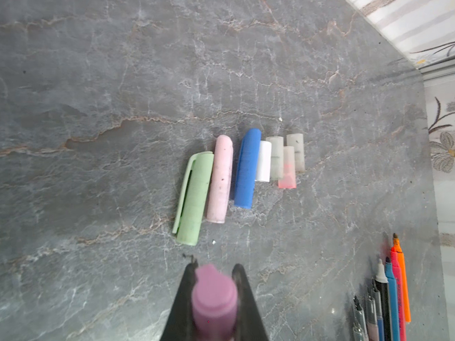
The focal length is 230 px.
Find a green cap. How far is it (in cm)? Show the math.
Position in the image: (195, 196)
Edges: (179, 194), (206, 199)
Span in pixels = √((206 − 179)² + (199 − 194)²) = 27 px
Physical span ≈ 1.8 cm
Distance = focal length × physical span ÷ span in pixels = 230 × 1.8 ÷ 27 = 15.3 cm
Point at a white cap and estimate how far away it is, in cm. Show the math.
Position in the image: (264, 160)
Edges: (262, 181), (267, 141)
Span in pixels = √((267 − 262)² + (181 − 141)²) = 40 px
Physical span ≈ 3.1 cm
Distance = focal length × physical span ÷ span in pixels = 230 × 3.1 ÷ 40 = 17.8 cm
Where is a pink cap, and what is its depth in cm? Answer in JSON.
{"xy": [221, 179], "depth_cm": 16.2}
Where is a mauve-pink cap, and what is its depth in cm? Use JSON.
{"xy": [214, 299], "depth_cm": 6.5}
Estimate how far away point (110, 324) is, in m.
0.12
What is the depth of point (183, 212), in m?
0.15
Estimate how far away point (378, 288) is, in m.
0.31
